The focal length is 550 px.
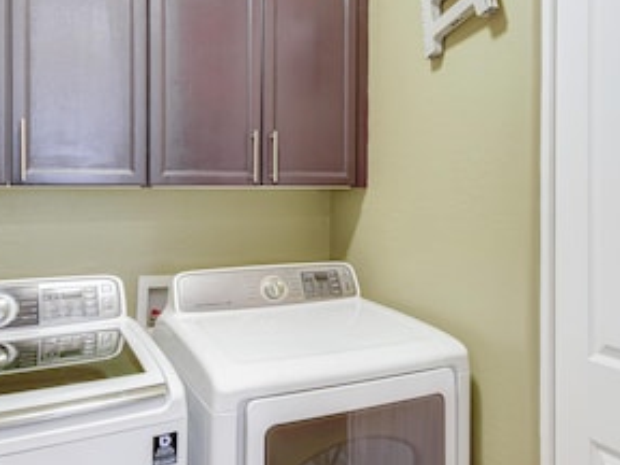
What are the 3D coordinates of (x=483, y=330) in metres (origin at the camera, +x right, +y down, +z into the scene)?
(0.50, 0.27, 1.53)

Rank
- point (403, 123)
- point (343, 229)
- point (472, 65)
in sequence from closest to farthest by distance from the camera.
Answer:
point (472, 65), point (403, 123), point (343, 229)

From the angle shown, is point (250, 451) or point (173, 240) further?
point (173, 240)

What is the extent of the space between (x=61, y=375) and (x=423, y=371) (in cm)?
89

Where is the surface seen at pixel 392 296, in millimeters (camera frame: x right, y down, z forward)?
(305, 217, 1944)

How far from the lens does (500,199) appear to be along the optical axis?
145cm

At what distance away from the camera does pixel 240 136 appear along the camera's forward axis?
5.99 feet

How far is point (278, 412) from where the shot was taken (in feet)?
4.28

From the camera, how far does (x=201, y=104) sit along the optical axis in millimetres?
1765

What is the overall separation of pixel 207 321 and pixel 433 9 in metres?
1.19

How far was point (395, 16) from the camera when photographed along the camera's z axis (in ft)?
6.06

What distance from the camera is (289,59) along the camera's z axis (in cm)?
187

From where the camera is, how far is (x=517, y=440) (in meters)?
1.43

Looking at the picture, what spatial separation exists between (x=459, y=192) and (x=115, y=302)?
43.6 inches

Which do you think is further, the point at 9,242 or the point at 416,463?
the point at 9,242

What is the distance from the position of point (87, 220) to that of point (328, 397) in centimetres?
114

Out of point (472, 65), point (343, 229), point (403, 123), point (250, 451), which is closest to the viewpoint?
point (250, 451)

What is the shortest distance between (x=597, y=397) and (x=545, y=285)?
277 millimetres

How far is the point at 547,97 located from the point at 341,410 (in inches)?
36.8

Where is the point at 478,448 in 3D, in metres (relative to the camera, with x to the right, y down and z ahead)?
(0.49, 0.60, 1.57)

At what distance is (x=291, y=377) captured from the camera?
4.35ft

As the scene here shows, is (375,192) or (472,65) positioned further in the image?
(375,192)

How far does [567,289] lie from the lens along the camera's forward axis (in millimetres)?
1317
